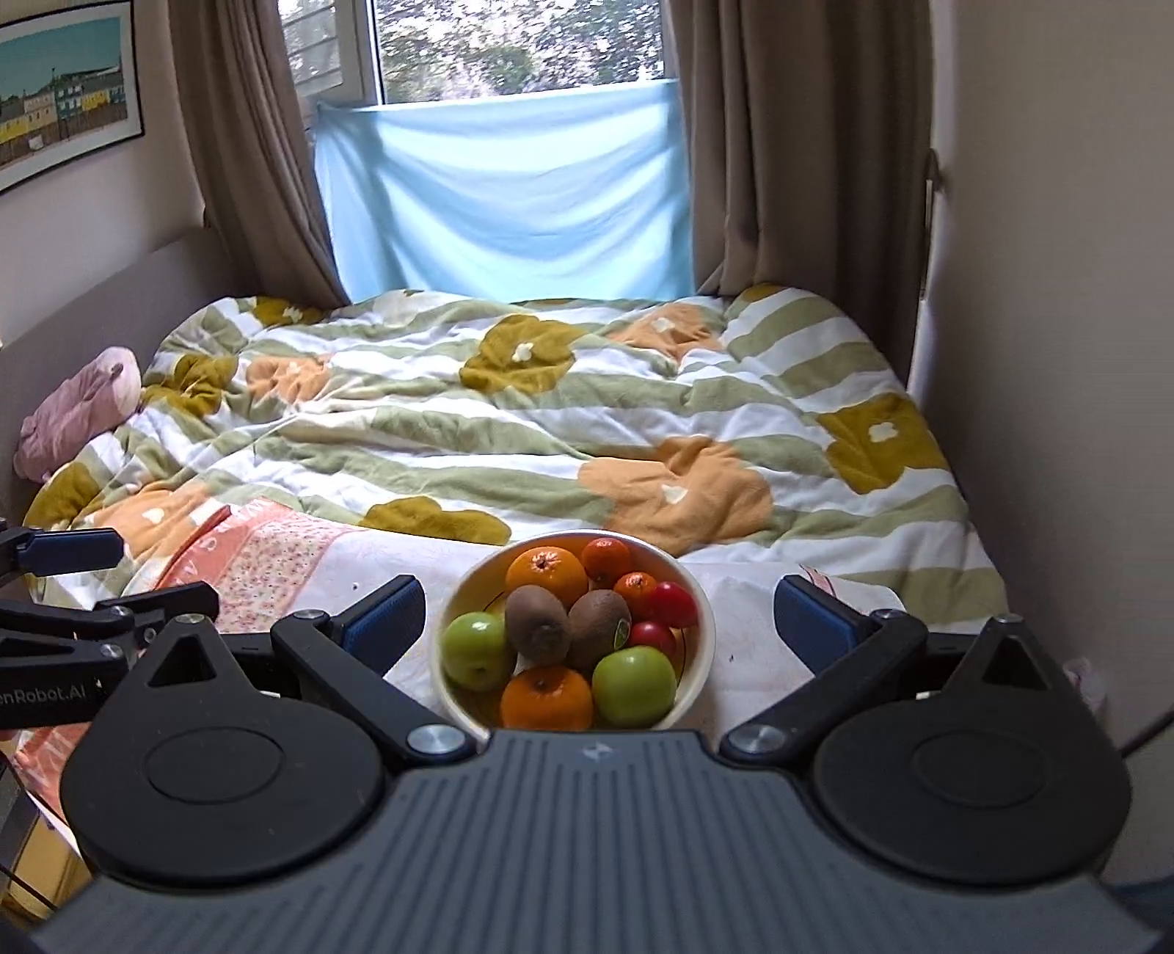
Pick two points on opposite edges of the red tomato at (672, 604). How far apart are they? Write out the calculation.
Real span ~ 3.4 cm
Edge pixels: (647, 604), (695, 604)
Apparent span = 695 - 647 = 48 px
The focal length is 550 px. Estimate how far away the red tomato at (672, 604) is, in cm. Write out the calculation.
Depth = focal length * real span / apparent span = 550 * 3.4 / 48 = 39.0 cm
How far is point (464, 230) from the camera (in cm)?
150.6
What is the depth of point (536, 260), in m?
1.525
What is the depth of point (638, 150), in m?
1.312
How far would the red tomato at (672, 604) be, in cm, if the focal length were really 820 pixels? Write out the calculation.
Depth = focal length * real span / apparent span = 820 * 3.4 / 48 = 58.1 cm
